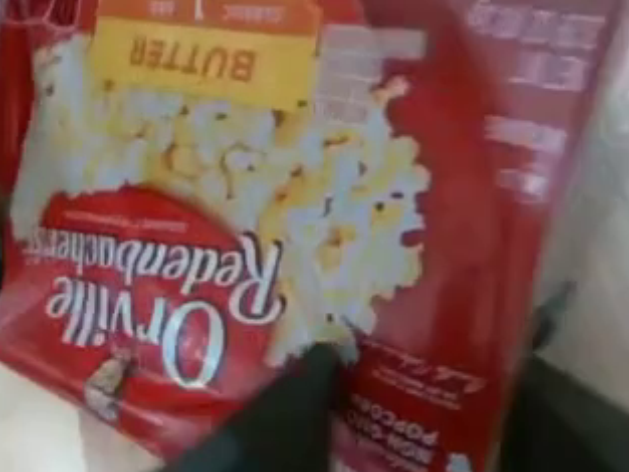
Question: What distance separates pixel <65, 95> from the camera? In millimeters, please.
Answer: 142 millimeters.

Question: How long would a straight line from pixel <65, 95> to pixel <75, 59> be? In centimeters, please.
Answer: 0.8 centimeters.

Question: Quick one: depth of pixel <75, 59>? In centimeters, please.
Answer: 14.1 centimeters.

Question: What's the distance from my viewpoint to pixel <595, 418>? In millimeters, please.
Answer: 73 millimeters.

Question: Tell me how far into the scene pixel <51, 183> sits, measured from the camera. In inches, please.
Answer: 5.6 inches.

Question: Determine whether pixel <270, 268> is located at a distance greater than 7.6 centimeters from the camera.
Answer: Yes.

